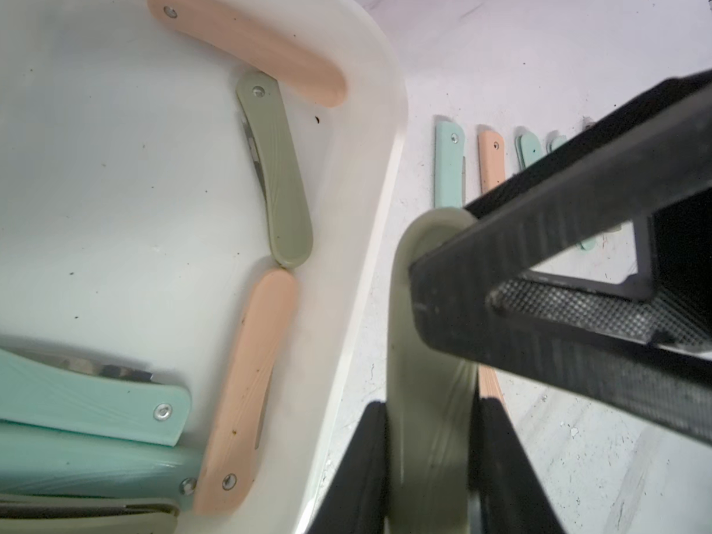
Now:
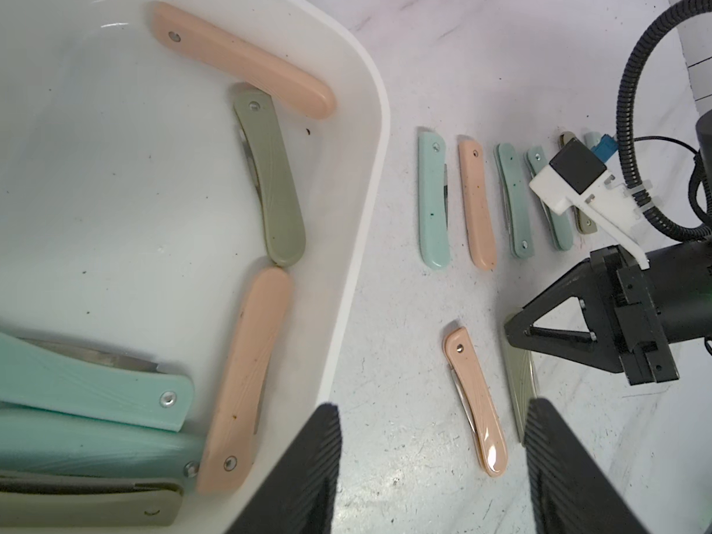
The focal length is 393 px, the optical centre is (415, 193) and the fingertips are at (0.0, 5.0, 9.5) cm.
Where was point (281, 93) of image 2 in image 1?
[287, 77]
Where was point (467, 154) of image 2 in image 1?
[487, 146]
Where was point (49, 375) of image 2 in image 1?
[32, 387]
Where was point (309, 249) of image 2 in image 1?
[317, 249]
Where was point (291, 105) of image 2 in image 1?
[298, 91]
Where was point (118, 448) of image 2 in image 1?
[108, 465]
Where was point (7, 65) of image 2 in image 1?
out of view
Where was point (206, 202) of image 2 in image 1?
[205, 197]
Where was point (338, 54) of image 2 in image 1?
[351, 33]
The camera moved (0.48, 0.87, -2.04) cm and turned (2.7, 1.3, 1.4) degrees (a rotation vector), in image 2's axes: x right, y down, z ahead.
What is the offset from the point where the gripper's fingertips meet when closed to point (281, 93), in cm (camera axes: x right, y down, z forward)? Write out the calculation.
In image 1: (287, 77)
Lens distortion: small
Corrected for the turn = (287, 77) rotated by (-2.7, -1.3, -1.4) degrees = (276, 99)
Parallax in y = 99 − 93 = 6 px, too small to triangulate
Depth by eye ≈ 23.5 cm
Right of the camera ≈ -8.0 cm
Down from the camera ≈ -5.6 cm
From the fingertips = (right, down, depth) − fingertips = (-8.0, -5.6, 23.5) − (0.0, 5.0, 9.5) = (-8.0, -10.6, 14.0) cm
Is that point where the fingertips would close? no
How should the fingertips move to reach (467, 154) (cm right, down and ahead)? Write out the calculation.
In image 1: (487, 146)
Lens distortion: small
Corrected for the turn = (487, 146) rotated by (-2.7, -1.3, -1.4) degrees = (477, 163)
Parallax in x = 477 − 467 = 10 px
Pixels from centre = 477 − 415 = 62 px
Depth = (focal length × move right − pixels from centre × move ahead) ÷ parallax = (393 × 0.48 − 62 × (-2.04)) ÷ 10 = (188.64 − (-126.48)) ÷ 10 = 315.12 ÷ 10 = 31.5 cm
Right of the camera = (x − centre x) × depth ÷ focal length = (467 − 415) × 31.5 ÷ 393 = 4.2 cm
Down from the camera = (y − centre y) × depth ÷ focal length = (154 − 193) × 31.5 ÷ 393 = -3.1 cm
From the fingertips = (right, down, depth) − fingertips = (4.2, -3.1, 31.5) − (0.0, 5.0, 9.5) = (4.2, -8.1, 22.0) cm
Is that point where the fingertips would close? no
